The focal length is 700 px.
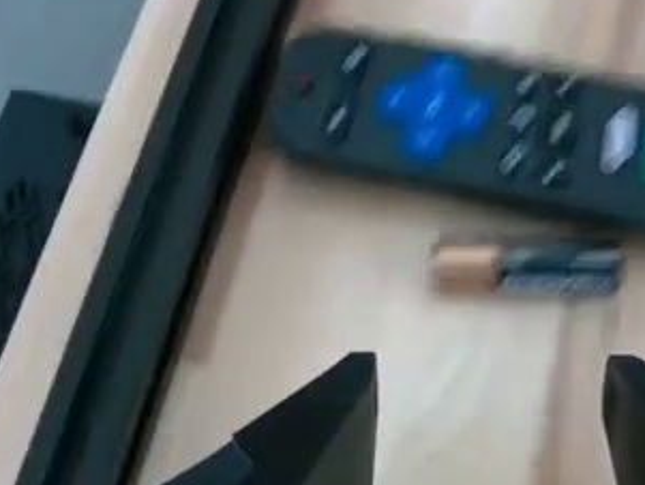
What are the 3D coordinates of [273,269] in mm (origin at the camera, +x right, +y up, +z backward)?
(-12, -7, -188)

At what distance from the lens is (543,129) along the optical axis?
6.68 inches

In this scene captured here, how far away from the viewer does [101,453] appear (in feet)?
0.541

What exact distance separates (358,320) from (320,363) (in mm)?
15

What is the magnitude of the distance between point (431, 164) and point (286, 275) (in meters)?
0.048

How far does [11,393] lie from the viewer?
0.613 feet

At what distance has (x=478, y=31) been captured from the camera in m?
0.203

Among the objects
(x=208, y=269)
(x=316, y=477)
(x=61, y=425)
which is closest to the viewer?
(x=316, y=477)

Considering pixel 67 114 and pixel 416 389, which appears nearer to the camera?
pixel 416 389

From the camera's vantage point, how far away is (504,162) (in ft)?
0.552

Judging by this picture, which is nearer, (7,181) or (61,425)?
(61,425)

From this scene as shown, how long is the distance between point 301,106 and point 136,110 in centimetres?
5.3

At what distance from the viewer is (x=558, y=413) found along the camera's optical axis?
0.167 m

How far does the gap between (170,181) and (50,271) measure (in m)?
0.043

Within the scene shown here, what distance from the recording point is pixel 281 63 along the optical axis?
0.610ft

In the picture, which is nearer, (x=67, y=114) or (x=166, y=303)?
(x=166, y=303)

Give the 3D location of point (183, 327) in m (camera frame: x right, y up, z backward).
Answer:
(-0.035, -0.022, -0.185)

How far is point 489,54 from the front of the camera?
17.8cm

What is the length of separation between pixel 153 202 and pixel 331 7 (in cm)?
8.1

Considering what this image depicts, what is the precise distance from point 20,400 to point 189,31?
10.4 centimetres

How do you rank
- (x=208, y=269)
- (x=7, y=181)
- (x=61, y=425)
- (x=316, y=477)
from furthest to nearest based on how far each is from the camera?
(x=7, y=181) → (x=208, y=269) → (x=61, y=425) → (x=316, y=477)

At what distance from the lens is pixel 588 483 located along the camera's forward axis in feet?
0.527

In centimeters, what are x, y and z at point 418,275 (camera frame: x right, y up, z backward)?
(2.6, -0.9, -18.2)
